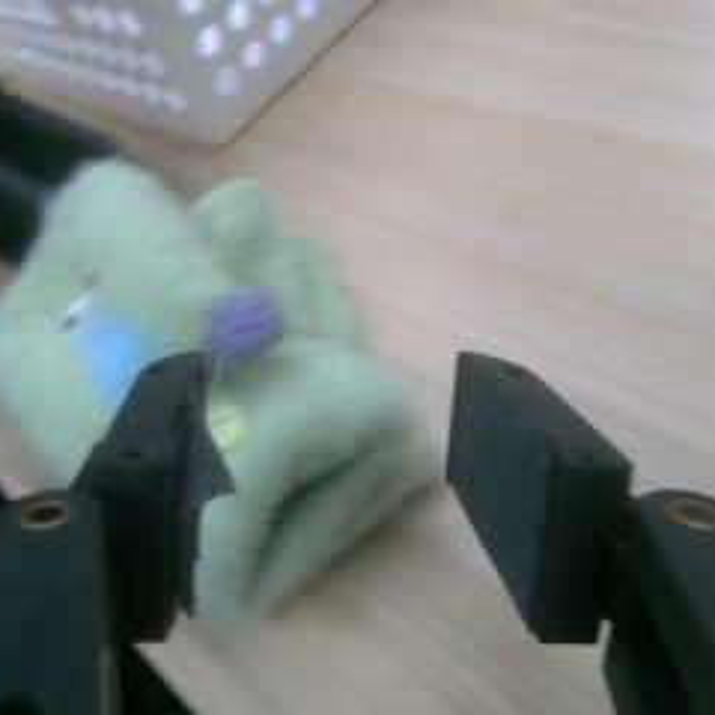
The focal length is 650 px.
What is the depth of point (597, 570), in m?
0.072
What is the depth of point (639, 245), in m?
0.164
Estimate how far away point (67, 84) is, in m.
0.306
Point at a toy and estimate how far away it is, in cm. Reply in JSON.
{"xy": [147, 284], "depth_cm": 14.5}
